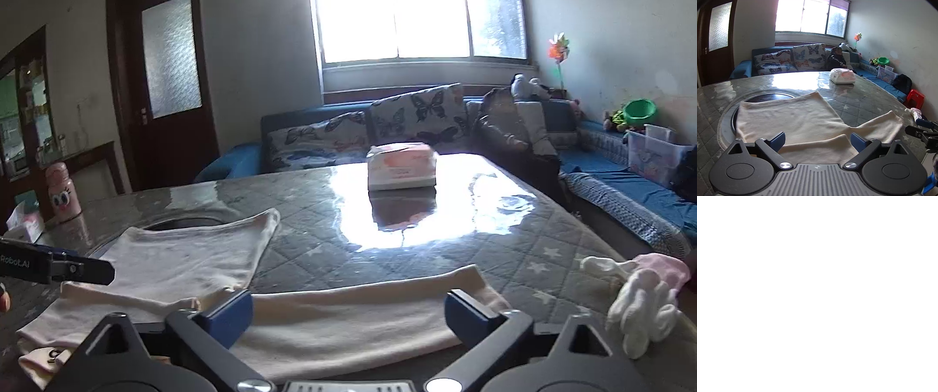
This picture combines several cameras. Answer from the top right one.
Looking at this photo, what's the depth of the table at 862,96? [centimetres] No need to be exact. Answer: 46cm.
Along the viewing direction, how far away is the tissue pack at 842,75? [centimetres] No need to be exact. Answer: 53cm.
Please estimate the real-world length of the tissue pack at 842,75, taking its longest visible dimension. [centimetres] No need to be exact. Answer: 14cm.
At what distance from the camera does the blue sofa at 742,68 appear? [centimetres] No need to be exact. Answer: 104cm.
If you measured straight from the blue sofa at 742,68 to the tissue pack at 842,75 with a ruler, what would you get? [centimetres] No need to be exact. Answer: 117cm.
